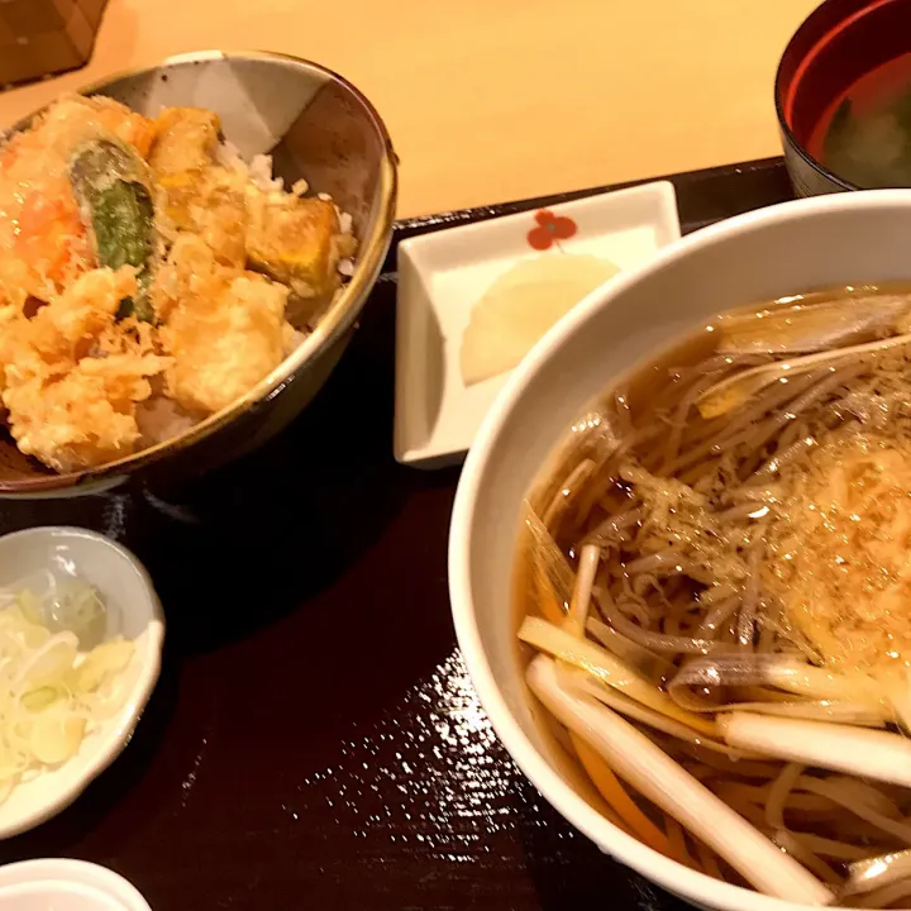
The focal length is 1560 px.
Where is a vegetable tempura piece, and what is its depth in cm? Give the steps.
Pixel: (76, 380)
Opposite edges: (63, 468), (96, 271)
Span in the image = √((96 - 63)² + (468 - 271)²) = 200 px
Actual span ≈ 4.9 cm
Depth = focal length × actual span / span in the image = 1560 × 4.9 / 200 = 38.2 cm
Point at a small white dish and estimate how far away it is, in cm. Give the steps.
Pixel: (468, 277)
Opposite edges: (395, 396), (666, 181)
Span in the image = √((666 - 395)² + (396 - 181)²) = 346 px
Actual span ≈ 9.8 cm
Depth = focal length × actual span / span in the image = 1560 × 9.8 / 346 = 44.2 cm
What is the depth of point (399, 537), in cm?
39.4
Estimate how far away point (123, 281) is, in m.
0.393
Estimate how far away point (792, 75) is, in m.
0.399
